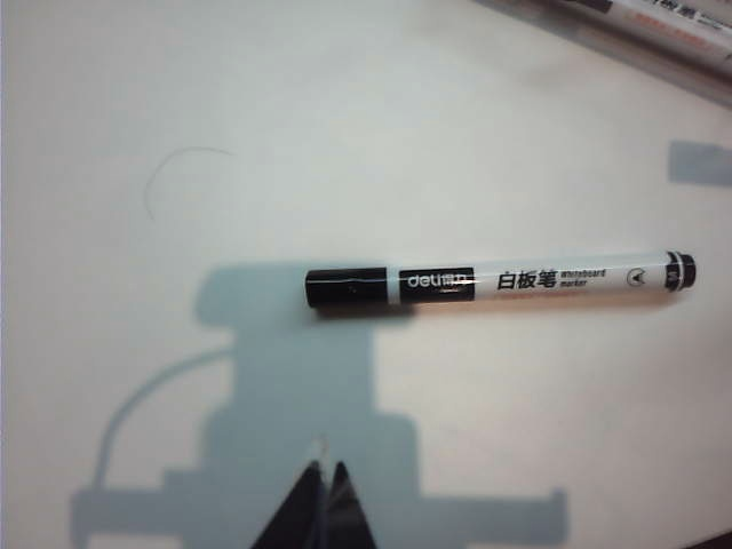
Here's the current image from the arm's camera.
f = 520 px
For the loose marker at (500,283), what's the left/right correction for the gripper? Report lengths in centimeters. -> 5 centimeters right
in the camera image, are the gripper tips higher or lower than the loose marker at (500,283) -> Lower
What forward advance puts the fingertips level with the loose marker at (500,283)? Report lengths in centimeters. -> Around 10 centimeters
